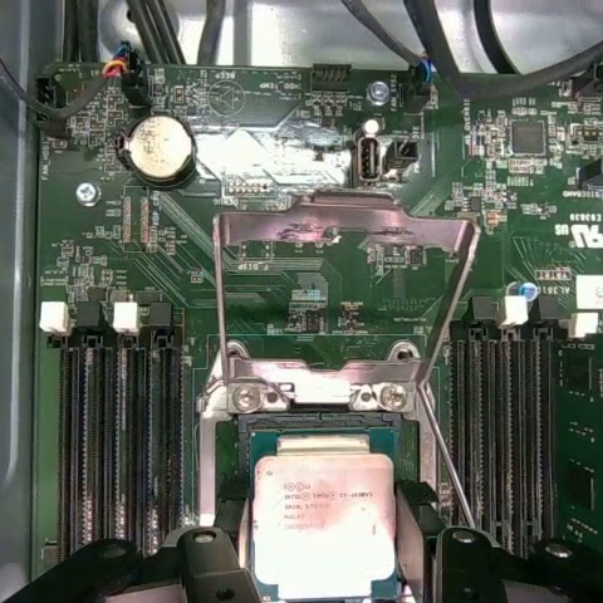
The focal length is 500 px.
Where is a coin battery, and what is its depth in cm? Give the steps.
Location: (158, 147)
Endpoints: (132, 124), (192, 177)
Apparent size = sqrt((192 - 132)**2 + (177 - 124)**2) = 80 px
Actual size ~ 2.4 cm
Distance = focal length * actual size / apparent size = 500 * 2.4 / 80 = 15.0 cm
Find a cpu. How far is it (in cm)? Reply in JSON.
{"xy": [320, 528], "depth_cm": 15.0}
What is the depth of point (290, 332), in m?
0.162
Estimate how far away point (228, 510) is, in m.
0.129
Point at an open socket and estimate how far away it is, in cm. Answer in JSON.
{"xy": [287, 421], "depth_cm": 15.6}
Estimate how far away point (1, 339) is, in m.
0.144
